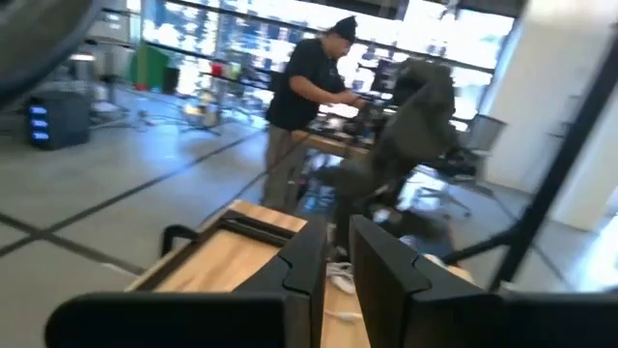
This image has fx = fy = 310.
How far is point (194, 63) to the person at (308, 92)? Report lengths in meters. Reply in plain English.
Roughly 3.72 m.
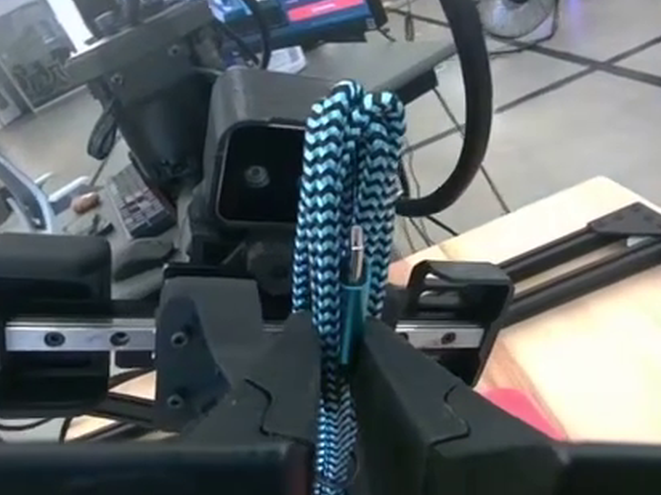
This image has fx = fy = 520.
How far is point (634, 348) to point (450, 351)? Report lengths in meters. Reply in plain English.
Roughly 0.35 m.
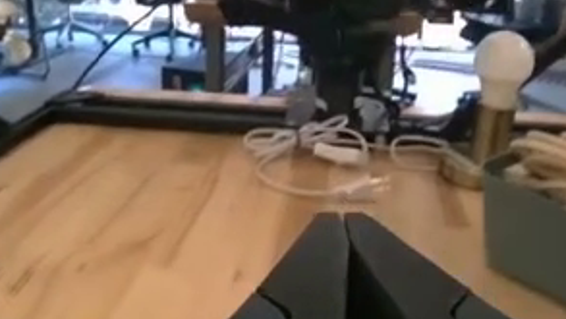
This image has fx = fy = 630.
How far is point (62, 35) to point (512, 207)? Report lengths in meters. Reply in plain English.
Roughly 4.91 m.
